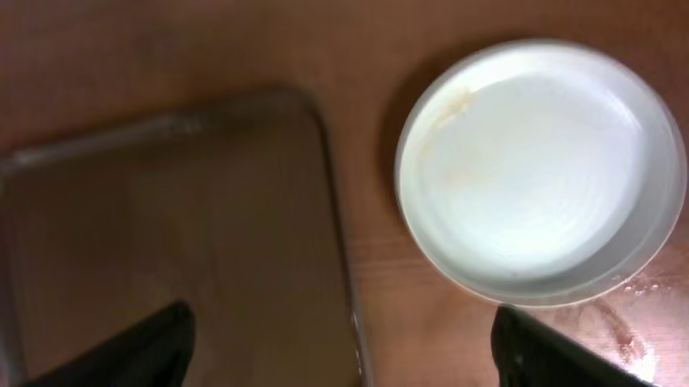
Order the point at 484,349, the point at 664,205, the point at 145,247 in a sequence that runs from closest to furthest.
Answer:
the point at 664,205
the point at 484,349
the point at 145,247

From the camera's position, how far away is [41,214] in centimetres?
38.7

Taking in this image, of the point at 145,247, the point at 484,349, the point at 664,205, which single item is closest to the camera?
the point at 664,205

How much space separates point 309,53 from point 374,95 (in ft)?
0.238

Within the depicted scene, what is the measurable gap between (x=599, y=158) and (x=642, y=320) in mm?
130

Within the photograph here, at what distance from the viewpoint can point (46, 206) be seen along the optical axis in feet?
1.263

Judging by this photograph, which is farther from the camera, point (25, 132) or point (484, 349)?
point (25, 132)

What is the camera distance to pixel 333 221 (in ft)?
1.038

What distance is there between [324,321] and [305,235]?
0.081 meters

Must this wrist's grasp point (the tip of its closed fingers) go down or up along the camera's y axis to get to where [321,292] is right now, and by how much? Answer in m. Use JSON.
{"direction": "down", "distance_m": 0.058}

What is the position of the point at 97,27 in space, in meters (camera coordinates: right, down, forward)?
(-0.260, -0.176, 0.368)

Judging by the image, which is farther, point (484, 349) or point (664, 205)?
point (484, 349)

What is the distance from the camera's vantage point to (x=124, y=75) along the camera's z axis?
362 mm

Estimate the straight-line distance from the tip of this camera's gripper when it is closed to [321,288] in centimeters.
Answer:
23.2

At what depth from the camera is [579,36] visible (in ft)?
0.892

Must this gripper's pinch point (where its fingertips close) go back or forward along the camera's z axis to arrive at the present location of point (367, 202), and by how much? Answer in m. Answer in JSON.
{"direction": "forward", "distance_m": 0.215}

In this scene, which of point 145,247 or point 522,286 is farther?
point 145,247

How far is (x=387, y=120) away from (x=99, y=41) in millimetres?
319

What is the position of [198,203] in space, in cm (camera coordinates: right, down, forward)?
(-14.1, 1.1, 34.5)

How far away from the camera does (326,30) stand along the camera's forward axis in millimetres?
315

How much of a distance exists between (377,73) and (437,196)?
11.9 cm

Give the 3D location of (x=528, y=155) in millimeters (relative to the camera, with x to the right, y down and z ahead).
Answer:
(148, -29, 275)

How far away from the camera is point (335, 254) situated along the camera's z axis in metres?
0.316

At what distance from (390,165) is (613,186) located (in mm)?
170

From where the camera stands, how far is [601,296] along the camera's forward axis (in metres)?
0.271

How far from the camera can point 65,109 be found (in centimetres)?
37.9

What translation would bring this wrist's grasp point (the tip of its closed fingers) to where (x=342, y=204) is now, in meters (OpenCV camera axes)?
(0.002, -0.023, 0.220)
